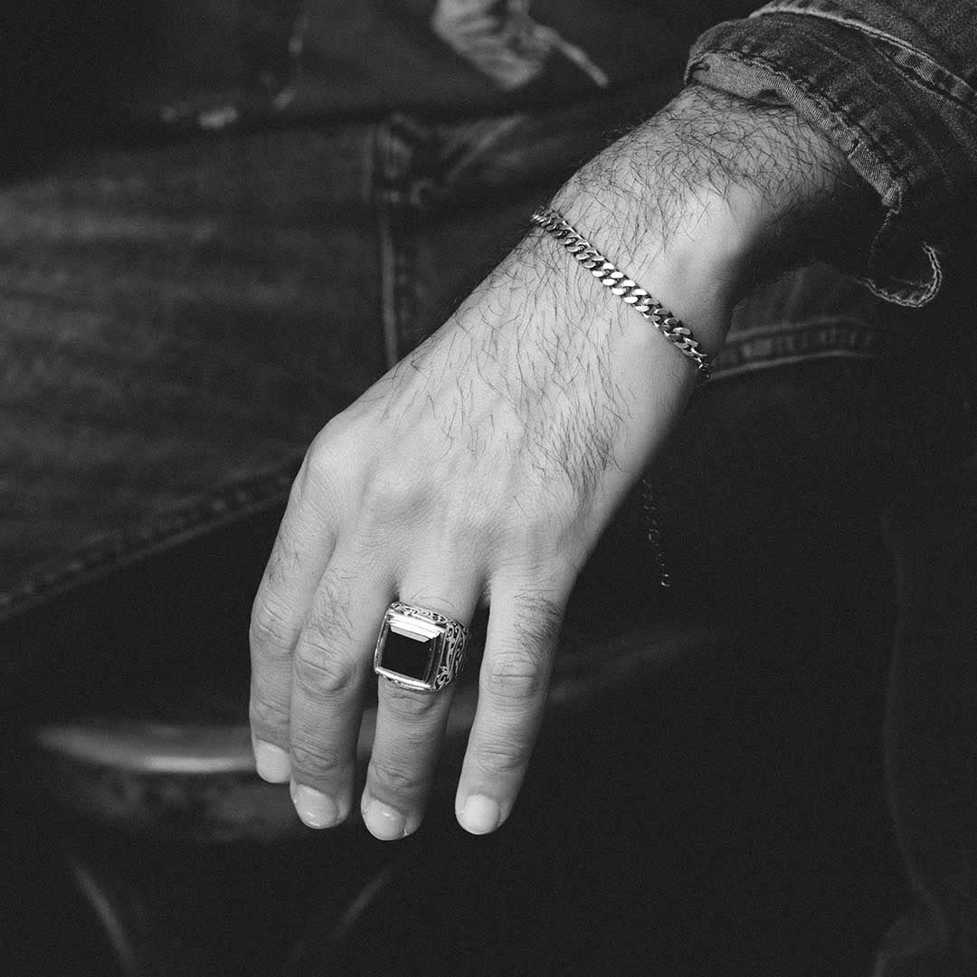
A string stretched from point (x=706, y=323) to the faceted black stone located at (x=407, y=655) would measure 12.5 centimetres.
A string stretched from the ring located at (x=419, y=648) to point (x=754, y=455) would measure 13.2 centimetres.
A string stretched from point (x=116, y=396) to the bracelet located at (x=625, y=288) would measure 21.2 centimetres.
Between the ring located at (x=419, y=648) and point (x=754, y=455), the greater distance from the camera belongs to point (x=754, y=455).
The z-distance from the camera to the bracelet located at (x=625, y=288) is 41.7 centimetres.
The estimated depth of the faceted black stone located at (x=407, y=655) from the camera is 40.5 centimetres.
